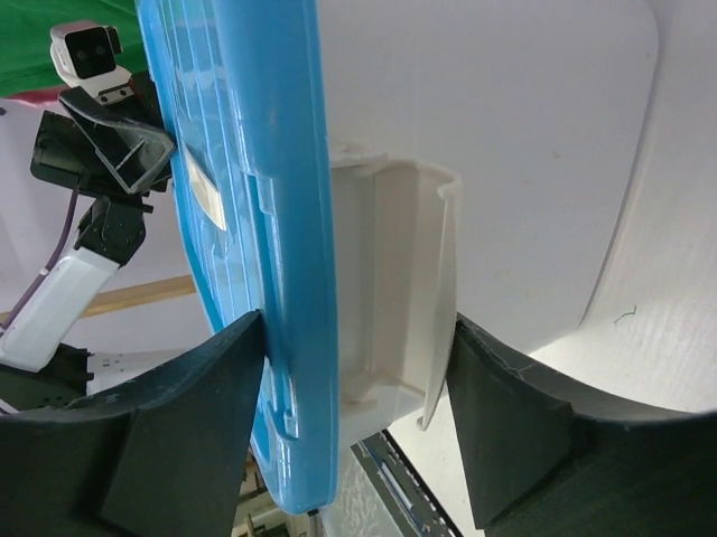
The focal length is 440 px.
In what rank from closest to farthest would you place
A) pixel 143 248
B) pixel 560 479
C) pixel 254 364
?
1. pixel 560 479
2. pixel 254 364
3. pixel 143 248

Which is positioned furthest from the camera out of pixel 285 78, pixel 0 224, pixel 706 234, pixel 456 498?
pixel 0 224

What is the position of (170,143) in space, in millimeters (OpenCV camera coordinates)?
(-149, -101, 346)

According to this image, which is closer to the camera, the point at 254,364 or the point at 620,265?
the point at 254,364

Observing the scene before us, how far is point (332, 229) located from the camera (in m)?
0.112

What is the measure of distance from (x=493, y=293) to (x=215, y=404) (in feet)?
0.473

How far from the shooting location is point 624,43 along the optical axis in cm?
17.6

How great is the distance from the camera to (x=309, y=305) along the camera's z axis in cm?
11.9

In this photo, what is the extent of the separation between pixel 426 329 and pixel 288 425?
0.056 metres

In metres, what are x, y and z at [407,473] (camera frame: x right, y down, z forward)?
(0.058, 0.242, 0.517)

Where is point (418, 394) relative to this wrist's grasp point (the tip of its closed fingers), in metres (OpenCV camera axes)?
(0.023, 0.028, 0.008)

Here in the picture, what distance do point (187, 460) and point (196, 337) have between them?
101.3 centimetres

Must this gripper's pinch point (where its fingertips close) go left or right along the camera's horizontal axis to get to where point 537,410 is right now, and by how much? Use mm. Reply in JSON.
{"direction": "right", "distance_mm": 31}

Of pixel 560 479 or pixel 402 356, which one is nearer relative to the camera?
pixel 560 479

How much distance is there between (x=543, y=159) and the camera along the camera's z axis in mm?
181

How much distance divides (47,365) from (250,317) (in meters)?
0.569

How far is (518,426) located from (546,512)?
14mm

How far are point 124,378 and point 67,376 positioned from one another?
0.068 m

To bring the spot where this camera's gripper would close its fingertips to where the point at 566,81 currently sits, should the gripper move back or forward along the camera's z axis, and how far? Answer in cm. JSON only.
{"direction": "forward", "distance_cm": 2.0}

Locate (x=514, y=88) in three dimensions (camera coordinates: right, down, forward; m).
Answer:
(0.058, -0.067, 0.160)

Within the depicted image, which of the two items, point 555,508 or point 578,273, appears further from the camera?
point 578,273

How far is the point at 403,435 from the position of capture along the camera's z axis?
0.502 m

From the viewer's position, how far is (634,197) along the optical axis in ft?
0.678

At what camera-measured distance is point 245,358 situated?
0.391ft

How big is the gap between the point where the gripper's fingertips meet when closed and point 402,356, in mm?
22

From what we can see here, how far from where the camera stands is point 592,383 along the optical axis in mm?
251

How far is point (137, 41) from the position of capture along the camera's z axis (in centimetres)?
65.4
